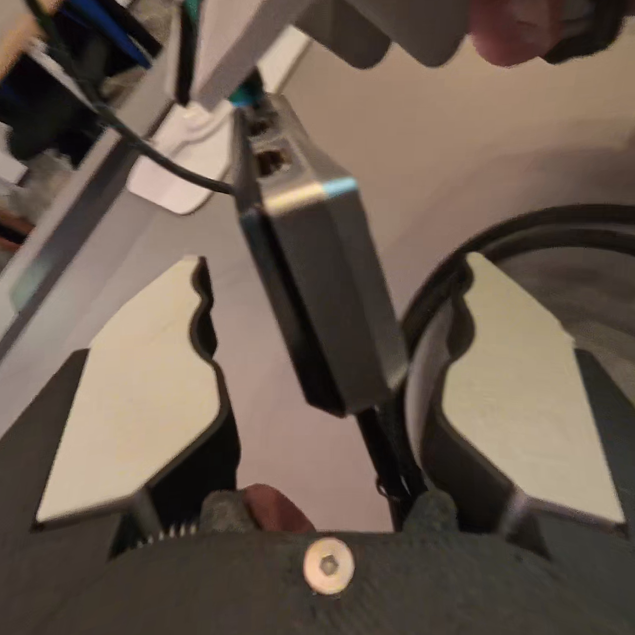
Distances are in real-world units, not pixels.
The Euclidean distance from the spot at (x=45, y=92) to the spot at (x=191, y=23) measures 197 cm.
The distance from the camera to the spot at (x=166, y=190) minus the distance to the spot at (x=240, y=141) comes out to 32 cm.
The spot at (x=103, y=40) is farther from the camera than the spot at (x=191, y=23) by 141 cm.
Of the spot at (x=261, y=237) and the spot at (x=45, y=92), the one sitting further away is the spot at (x=45, y=92).
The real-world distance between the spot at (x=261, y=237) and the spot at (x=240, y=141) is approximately 4 cm.
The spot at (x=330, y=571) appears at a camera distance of 5 cm.
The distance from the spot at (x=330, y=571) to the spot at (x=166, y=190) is 40 cm.
